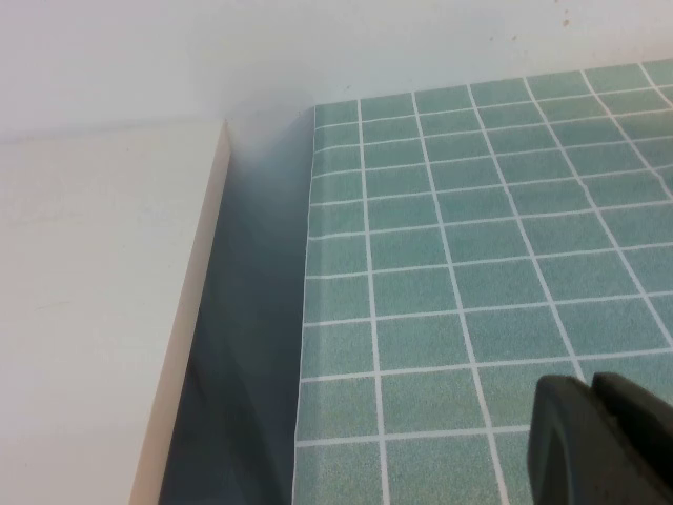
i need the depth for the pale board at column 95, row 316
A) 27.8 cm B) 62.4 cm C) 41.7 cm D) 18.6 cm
C
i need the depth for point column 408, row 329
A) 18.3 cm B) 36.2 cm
B
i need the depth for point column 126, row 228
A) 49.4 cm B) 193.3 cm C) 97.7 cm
A
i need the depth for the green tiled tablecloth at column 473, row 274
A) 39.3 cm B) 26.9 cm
A
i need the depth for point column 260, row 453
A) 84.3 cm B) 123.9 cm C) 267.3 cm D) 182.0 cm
A
